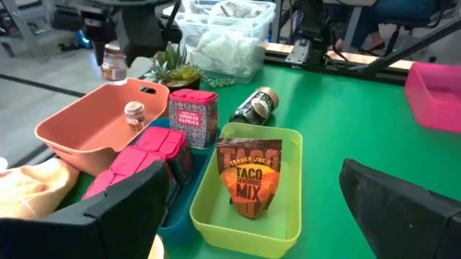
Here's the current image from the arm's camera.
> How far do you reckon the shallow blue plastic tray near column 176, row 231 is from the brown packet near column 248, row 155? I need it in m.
0.119
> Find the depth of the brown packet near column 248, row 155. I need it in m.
0.280
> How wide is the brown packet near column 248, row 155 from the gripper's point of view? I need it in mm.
73
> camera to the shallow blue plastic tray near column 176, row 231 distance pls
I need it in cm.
26.4
